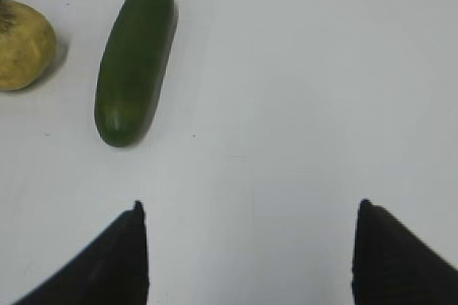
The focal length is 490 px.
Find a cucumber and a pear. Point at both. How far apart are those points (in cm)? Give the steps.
Cucumber: at (134, 60), depth ≈ 40.0 cm
Pear: at (6, 40), depth ≈ 38.5 cm
Offset across the image ≈ 9.5 cm
Depth offset = 40.0 - 38.5 = 1.5 cm
Straight-line distance = √(offset across the image² + depth offset²) = √(9.5² + 1.5²) = 9.6 cm
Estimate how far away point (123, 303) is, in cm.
9.5
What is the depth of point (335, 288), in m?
0.337
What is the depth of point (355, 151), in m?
0.400
